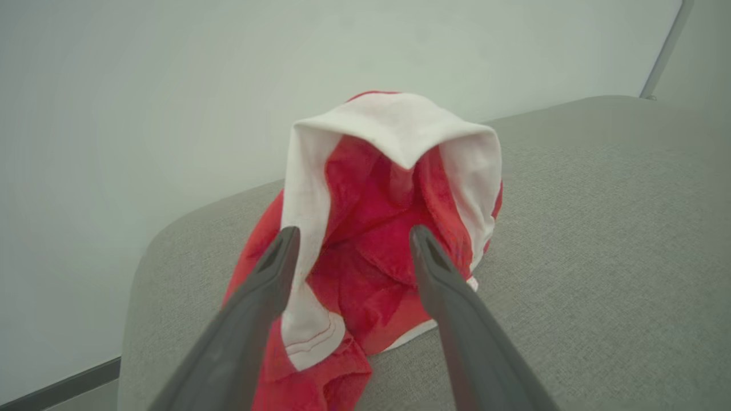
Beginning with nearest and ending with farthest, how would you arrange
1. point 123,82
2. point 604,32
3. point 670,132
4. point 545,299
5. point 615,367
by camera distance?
point 615,367 < point 545,299 < point 123,82 < point 670,132 < point 604,32

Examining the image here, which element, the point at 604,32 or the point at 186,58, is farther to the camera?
the point at 604,32

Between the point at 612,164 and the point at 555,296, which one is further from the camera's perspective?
the point at 612,164

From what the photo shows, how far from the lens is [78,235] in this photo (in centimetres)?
36.8

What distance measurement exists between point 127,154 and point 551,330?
47.7cm

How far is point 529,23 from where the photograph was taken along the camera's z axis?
465 mm

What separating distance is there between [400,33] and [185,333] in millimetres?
445

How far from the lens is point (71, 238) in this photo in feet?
1.198

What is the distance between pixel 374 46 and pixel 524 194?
0.295 meters

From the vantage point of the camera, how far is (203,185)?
1.331 ft

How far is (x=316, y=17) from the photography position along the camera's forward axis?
0.344m

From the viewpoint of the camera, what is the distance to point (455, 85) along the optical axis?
1.584 ft

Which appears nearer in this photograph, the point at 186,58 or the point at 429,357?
the point at 429,357

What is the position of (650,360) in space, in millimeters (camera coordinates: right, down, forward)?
(161, 76, 148)

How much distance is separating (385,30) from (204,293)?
40.2 cm

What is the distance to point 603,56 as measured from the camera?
0.607 metres

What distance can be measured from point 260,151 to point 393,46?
0.821ft

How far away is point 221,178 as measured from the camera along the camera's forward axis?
411 millimetres

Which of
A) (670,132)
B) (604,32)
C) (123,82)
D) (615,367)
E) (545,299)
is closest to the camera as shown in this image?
(615,367)

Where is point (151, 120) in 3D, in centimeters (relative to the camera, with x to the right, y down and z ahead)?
(-26.4, -13.2, 33.2)

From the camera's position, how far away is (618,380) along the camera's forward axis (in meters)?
0.142

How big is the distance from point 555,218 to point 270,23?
378mm

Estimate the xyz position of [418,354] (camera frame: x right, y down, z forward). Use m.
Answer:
(0.030, 0.072, 0.158)
